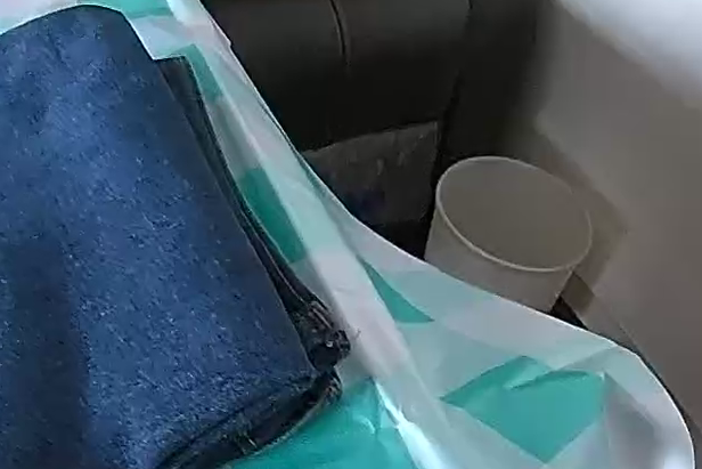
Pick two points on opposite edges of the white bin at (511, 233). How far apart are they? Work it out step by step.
True size ≈ 22.8 cm
Edge pixels: (435, 199), (586, 258)
Size in the image = √((586 − 435)² + (258 − 199)²) = 162 px
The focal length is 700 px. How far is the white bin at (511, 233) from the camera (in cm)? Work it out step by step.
Depth = focal length × true size / size in the image = 700 × 22.8 / 162 = 98.5 cm
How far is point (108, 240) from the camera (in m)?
0.221
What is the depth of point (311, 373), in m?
0.190
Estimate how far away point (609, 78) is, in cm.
84.4
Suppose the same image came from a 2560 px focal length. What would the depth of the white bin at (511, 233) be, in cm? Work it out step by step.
Depth = focal length × true size / size in the image = 2560 × 22.8 / 162 = 360.3 cm
